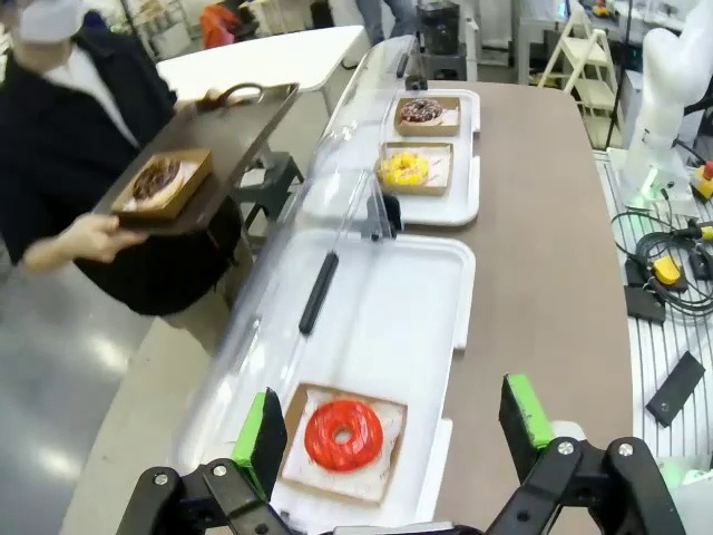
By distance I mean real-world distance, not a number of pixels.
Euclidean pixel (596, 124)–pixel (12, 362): 3693 millimeters
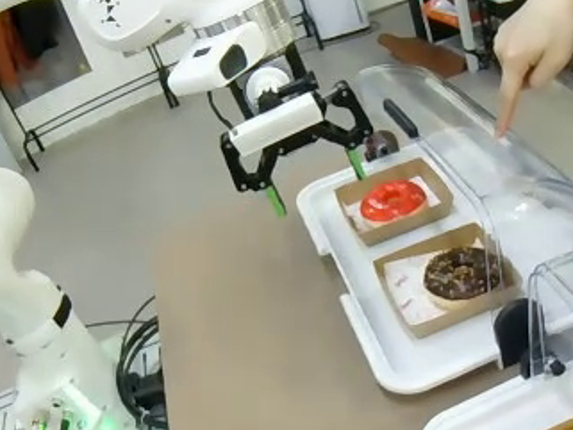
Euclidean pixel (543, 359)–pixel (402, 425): 159 millimeters
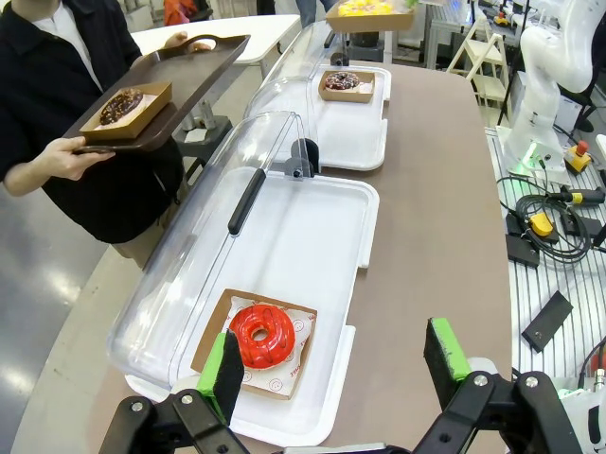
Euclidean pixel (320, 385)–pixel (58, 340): 1631 millimeters
